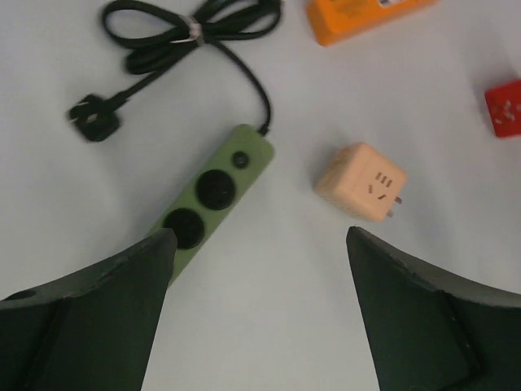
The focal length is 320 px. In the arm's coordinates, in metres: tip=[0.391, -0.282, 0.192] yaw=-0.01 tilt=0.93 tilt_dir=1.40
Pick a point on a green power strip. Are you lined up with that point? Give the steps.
Green power strip: at (216, 189)
Where the gripper would land if lowered straight down: (226, 217)
Error right in the picture ≈ -0.009 m
Error up in the picture ≈ 0.026 m
Picture right, in the arm's axes = (cos(yaw), sin(yaw)) = (cos(-0.01), sin(-0.01)) = (1.000, -0.010)
Picture up, in the arm's axes = (-sin(yaw), cos(yaw)) = (0.010, 1.000)
Move = error right × picture right + error up × picture up = -0.009 × (1.000, -0.010) + 0.026 × (0.010, 1.000) = (-0.009, 0.026) m
New position = tip + move = (0.391, -0.282) + (-0.009, 0.026) = (0.382, -0.256) m
Distance to move = √((-0.009)² + 0.026²) = 0.028 m
Lined up (within 0.02 m)? 0.028 ≥ 0.02, so no
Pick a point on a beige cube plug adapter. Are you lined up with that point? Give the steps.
Beige cube plug adapter: at (362, 182)
Where the gripper would land if lowered straight down: (226, 217)
Error right in the picture ≈ 0.122 m
Error up in the picture ≈ 0.031 m
Picture right, in the arm's axes = (cos(yaw), sin(yaw)) = (cos(-0.01), sin(-0.01)) = (1.000, -0.010)
Picture up, in the arm's axes = (-sin(yaw), cos(yaw)) = (0.010, 1.000)
Move = error right × picture right + error up × picture up = 0.122 × (1.000, -0.010) + 0.031 × (0.010, 1.000) = (0.122, 0.030) m
New position = tip + move = (0.391, -0.282) + (0.122, 0.030) = (0.513, -0.252) m
Distance to move = √(0.122² + 0.030²) = 0.126 m
Lined up (within 0.02 m)? 0.126 ≥ 0.02, so no
